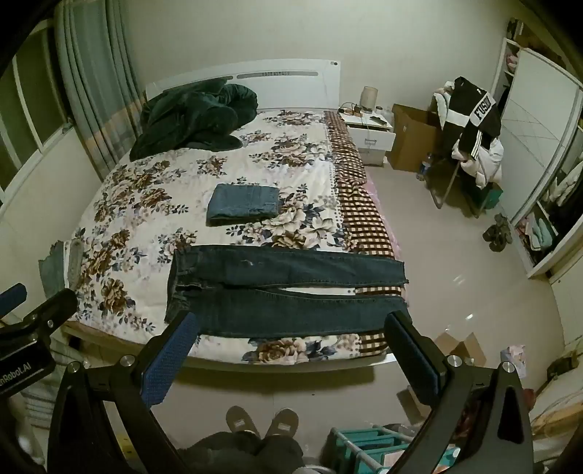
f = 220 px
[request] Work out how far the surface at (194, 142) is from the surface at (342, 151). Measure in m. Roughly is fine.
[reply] 1.1
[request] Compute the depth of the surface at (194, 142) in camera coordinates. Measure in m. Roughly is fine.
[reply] 1.5
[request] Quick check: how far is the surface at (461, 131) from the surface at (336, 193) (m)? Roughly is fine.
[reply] 1.5
